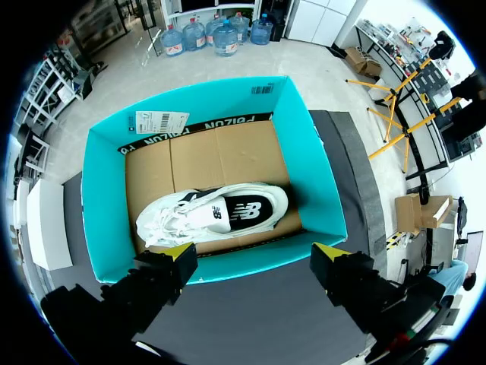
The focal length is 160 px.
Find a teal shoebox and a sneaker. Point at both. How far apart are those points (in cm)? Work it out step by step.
Teal shoebox: pixel (215, 104), depth ≈ 26.7 cm
Sneaker: pixel (240, 209), depth ≈ 27.9 cm
Offset in the image plane ≈ 20.1 cm
Depth offset = 27.9 - 26.7 = 1.2 cm
Distance = √(offset in the image plane² + depth offset²) = √(20.1² + 1.2²) = 20.1 cm
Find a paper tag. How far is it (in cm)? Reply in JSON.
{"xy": [150, 122], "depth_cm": 24.7}
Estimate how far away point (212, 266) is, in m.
0.21
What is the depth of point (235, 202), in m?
0.28
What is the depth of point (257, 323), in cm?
28.1
